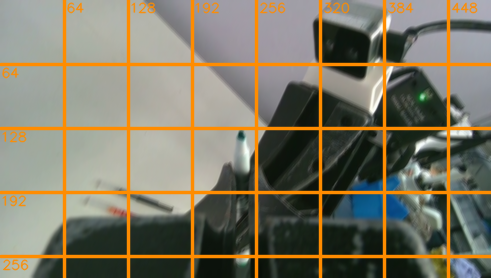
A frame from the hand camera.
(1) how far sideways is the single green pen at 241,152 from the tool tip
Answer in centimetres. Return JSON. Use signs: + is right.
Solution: {"right_cm": -0.1}
